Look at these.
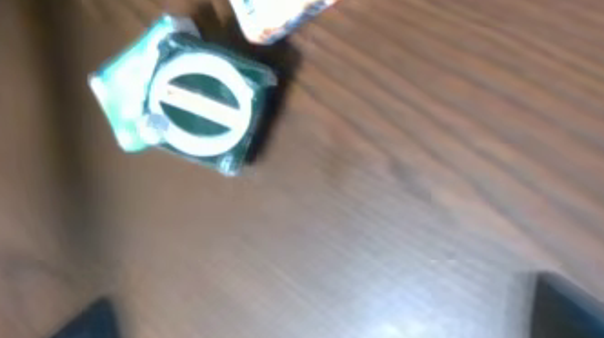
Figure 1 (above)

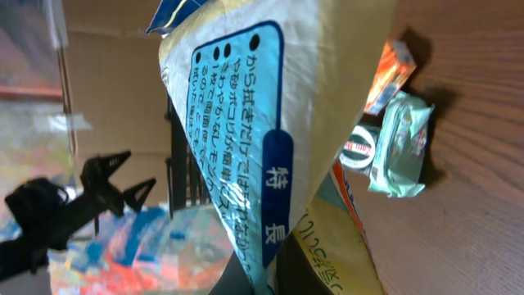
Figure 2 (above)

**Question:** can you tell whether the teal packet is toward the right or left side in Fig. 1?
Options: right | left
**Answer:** left

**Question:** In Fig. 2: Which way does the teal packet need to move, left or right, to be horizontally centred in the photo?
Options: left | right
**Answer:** left

